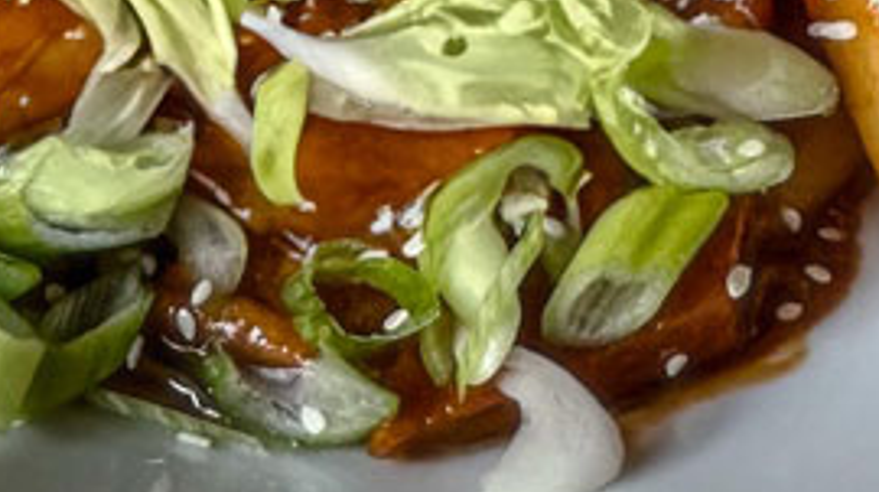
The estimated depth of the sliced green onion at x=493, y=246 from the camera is 0.35 m.
